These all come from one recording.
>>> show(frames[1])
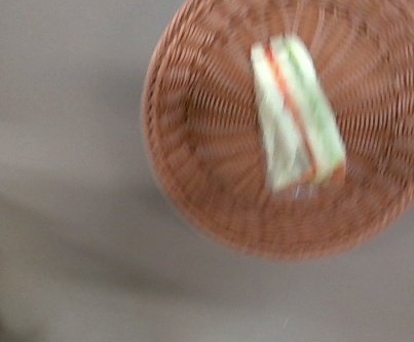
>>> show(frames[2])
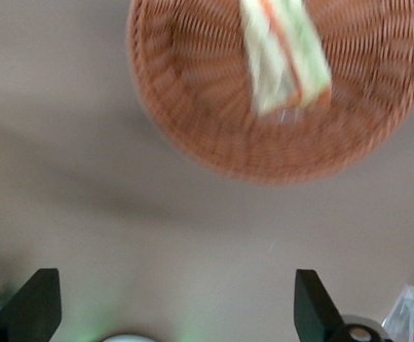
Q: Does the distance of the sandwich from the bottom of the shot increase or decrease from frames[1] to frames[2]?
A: increase
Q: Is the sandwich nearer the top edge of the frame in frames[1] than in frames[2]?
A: no
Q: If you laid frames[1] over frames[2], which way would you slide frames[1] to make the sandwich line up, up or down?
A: up
